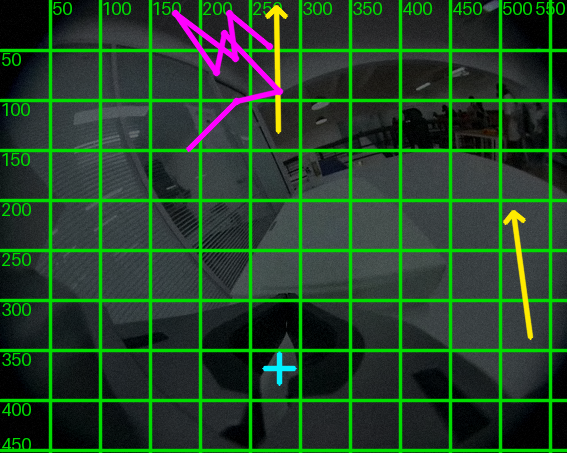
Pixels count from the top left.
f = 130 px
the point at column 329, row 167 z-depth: 118.8 cm
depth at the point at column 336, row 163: 116.7 cm
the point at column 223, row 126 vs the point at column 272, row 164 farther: the point at column 272, row 164
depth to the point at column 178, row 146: 62.0 cm
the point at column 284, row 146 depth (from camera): 412.1 cm
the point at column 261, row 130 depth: 186.5 cm
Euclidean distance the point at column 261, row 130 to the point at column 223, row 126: 106.8 cm
